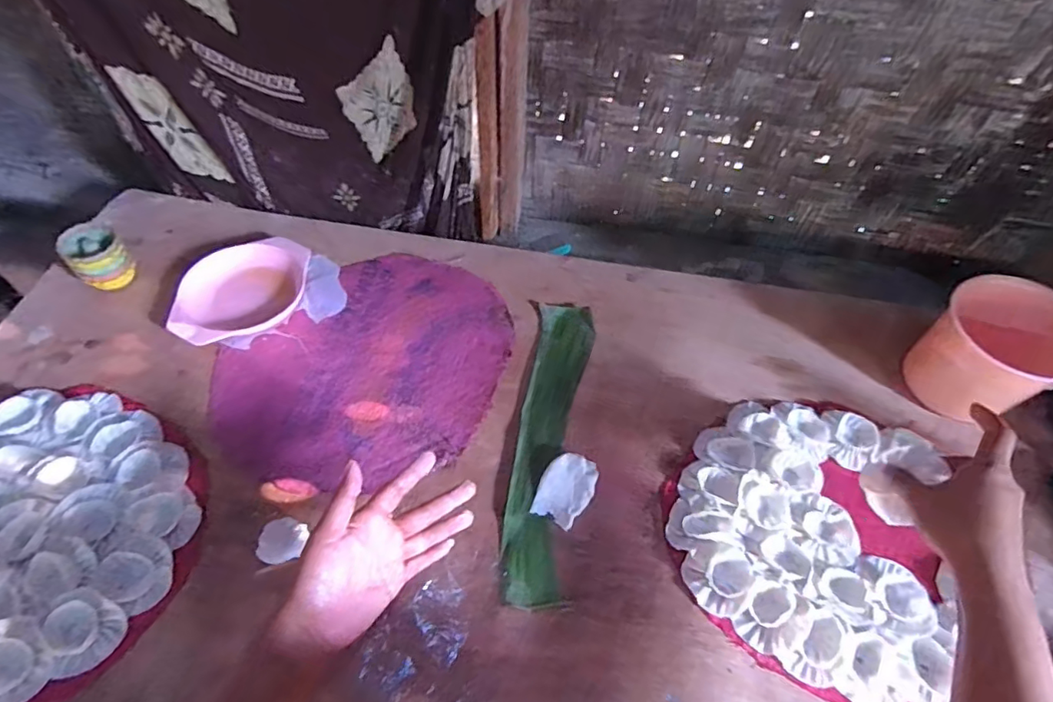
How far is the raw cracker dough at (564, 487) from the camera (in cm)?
56.7
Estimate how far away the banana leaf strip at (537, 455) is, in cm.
60.9
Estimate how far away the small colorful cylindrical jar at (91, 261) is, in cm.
66.8
